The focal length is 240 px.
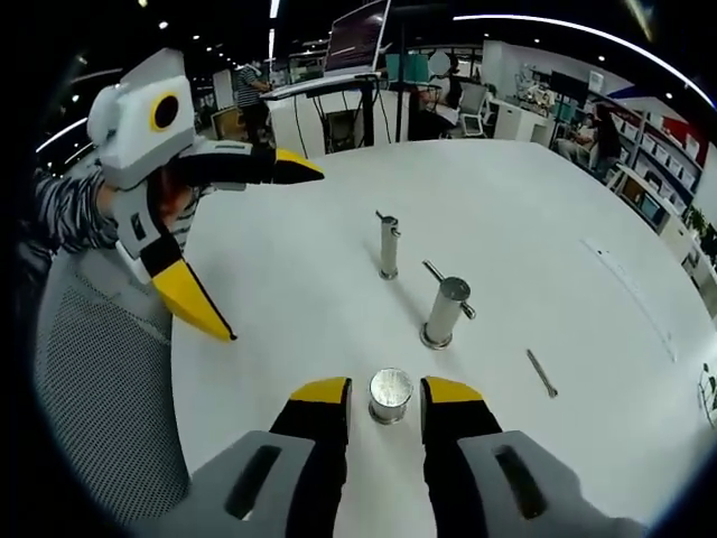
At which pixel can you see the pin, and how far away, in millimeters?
[391,395], 97 millimeters

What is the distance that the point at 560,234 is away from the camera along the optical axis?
0.922ft

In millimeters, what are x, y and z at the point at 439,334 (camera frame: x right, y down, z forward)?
(49, 43, 164)

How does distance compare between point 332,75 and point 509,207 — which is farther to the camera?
point 332,75

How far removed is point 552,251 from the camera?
0.834 feet

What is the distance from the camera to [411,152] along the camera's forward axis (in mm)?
463

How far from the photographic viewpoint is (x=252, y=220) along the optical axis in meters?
0.300

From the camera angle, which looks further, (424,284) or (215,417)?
(424,284)

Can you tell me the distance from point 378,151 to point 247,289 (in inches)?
15.72

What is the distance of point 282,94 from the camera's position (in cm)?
36.2

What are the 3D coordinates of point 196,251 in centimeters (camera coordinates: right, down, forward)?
(-24.3, -3.2, 26.2)

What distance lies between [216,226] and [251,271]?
139 mm

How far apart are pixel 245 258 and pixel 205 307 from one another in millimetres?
174

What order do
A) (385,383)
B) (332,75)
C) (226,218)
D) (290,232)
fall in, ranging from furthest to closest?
(332,75) → (226,218) → (290,232) → (385,383)

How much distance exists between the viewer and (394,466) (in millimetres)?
118

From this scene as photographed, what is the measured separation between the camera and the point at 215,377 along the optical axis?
0.155 meters

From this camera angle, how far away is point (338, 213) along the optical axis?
30.1 centimetres

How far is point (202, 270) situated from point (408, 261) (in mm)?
246
